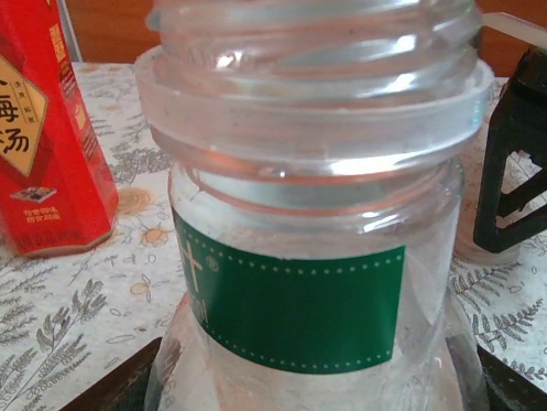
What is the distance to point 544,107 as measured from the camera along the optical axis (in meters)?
0.177

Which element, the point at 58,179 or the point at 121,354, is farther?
the point at 58,179

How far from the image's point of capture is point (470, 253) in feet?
0.799

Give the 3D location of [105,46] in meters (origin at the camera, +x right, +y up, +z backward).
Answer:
(-0.270, 0.255, -0.709)

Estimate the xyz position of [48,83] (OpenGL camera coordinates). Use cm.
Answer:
(-11.3, 6.1, -22.3)

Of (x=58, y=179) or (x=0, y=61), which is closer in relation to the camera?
(x=0, y=61)

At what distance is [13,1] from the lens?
0.200m

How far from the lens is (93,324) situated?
8.70 inches

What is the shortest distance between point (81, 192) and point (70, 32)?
0.568 meters

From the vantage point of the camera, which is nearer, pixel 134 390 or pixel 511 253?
pixel 134 390

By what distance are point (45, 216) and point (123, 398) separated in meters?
0.210

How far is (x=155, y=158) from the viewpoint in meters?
0.378

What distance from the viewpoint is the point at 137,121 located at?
45.0 cm

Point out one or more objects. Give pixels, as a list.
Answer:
- small clear plastic bottle (313, 278)

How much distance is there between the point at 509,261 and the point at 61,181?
0.844 ft

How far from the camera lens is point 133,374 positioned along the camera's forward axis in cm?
7.5

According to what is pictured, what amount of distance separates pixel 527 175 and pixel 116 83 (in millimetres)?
491

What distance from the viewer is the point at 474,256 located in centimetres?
24.2
